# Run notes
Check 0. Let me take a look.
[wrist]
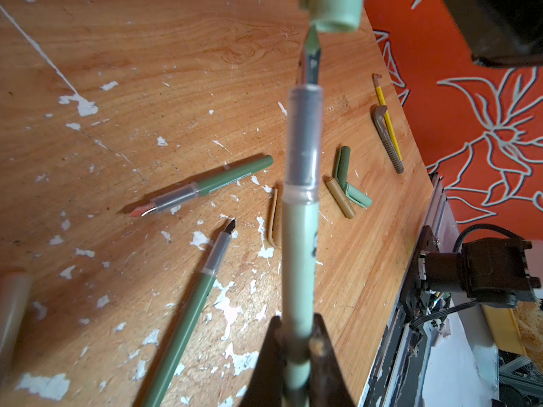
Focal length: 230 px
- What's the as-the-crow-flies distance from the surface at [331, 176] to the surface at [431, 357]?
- Approximately 347 millimeters
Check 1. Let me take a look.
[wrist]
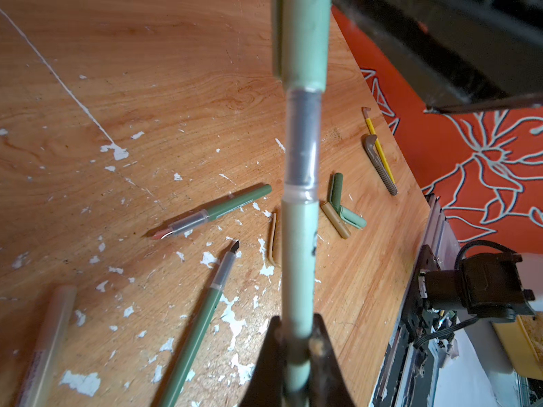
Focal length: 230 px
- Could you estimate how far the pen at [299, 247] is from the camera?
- Approximately 63 millimeters
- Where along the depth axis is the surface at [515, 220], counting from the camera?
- Approximately 522 millimeters
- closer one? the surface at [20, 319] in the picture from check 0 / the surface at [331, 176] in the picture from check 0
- The surface at [20, 319] in the picture from check 0
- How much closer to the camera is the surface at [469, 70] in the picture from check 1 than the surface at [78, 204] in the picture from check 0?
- 70 millimeters
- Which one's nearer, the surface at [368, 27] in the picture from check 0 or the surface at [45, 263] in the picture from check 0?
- The surface at [45, 263] in the picture from check 0
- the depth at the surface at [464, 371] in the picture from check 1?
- Approximately 431 millimeters
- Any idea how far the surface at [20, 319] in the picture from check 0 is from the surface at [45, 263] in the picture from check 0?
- Approximately 24 millimeters
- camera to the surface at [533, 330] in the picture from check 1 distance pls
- Approximately 555 millimeters
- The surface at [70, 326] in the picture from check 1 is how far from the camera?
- Approximately 151 millimeters
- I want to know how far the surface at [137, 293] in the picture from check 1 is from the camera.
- Approximately 173 millimeters
